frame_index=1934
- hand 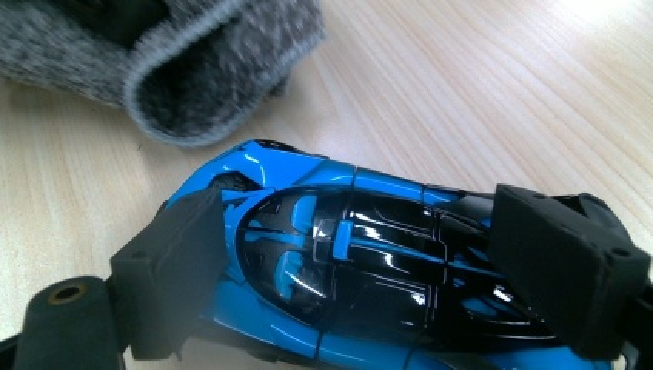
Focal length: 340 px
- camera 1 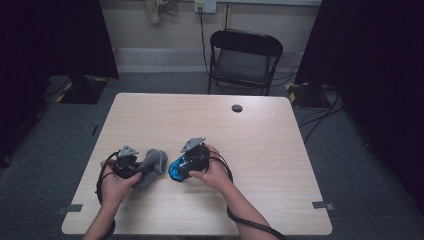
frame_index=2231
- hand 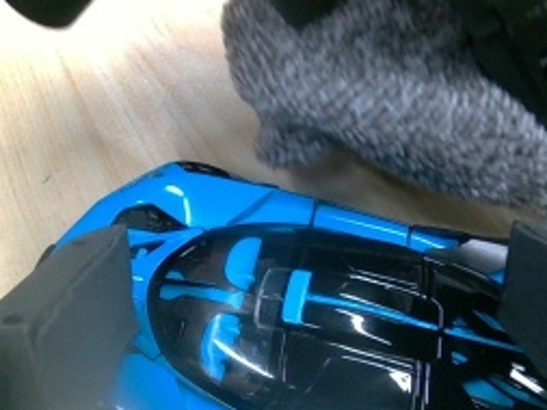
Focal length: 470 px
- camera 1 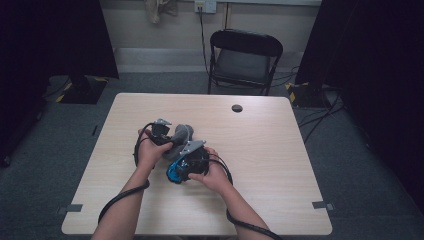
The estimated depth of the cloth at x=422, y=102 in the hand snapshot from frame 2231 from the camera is 11cm.
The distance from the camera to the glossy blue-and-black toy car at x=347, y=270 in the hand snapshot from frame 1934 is 9cm.
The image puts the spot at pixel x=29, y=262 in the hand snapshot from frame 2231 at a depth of 13cm.
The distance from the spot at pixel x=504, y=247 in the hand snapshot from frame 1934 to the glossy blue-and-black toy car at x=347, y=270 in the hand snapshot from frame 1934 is 4cm.
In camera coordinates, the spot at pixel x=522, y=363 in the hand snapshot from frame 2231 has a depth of 8cm.
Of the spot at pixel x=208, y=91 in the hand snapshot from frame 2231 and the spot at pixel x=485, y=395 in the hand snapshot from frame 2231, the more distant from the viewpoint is the spot at pixel x=208, y=91 in the hand snapshot from frame 2231.
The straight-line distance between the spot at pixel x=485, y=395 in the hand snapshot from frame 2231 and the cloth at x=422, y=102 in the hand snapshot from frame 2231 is 6cm.
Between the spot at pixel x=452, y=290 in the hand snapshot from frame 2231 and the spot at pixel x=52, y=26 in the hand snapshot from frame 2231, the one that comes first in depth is the spot at pixel x=452, y=290 in the hand snapshot from frame 2231.
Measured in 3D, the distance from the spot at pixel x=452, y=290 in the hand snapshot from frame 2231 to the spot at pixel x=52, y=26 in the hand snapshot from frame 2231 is 12cm.
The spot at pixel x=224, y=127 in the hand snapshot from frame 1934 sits 12cm from the camera.
